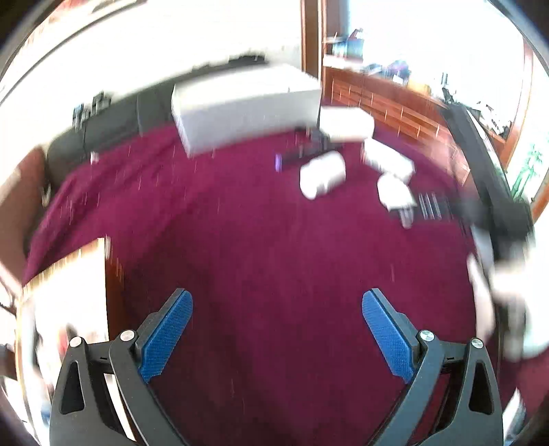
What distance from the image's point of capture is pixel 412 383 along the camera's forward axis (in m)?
0.041

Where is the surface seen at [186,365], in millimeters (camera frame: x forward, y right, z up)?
(145, -78, -117)

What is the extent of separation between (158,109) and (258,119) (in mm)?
1100

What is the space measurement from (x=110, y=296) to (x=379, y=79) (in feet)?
3.944

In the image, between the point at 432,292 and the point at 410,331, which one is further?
the point at 432,292

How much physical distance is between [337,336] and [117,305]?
217mm

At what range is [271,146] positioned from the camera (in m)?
0.374

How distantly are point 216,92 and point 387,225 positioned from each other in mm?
472

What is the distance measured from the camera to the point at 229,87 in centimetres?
42.3

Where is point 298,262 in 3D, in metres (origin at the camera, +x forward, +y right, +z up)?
(0.212, 0.024, -0.031)

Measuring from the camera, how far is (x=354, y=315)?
0.566 ft

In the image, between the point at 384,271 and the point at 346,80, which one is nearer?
the point at 384,271

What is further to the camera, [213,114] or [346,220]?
[213,114]

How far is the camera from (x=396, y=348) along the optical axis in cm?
6.7

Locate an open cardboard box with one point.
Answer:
(65, 292)

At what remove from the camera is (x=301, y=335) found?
16.4cm

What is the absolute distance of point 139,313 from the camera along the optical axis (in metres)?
0.175

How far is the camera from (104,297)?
142 millimetres
